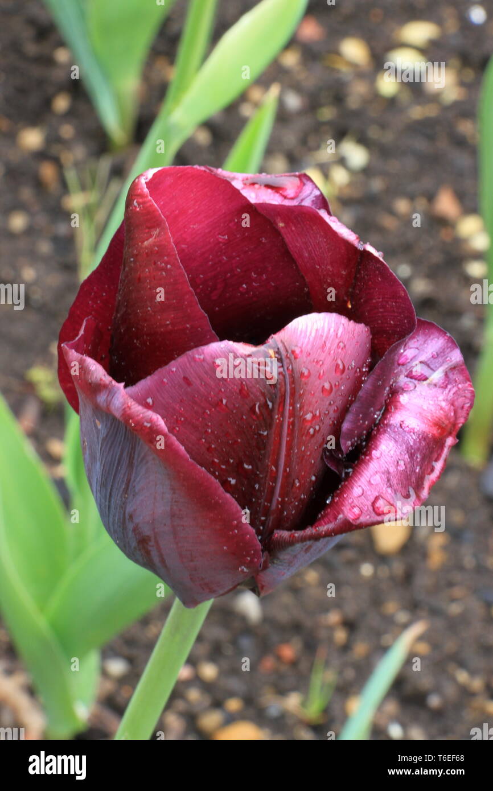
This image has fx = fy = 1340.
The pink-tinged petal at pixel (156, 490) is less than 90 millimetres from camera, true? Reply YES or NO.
NO
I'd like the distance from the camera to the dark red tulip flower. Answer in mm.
185
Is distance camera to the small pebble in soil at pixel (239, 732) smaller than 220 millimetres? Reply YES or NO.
NO
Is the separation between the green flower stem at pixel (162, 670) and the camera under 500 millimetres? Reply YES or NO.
YES
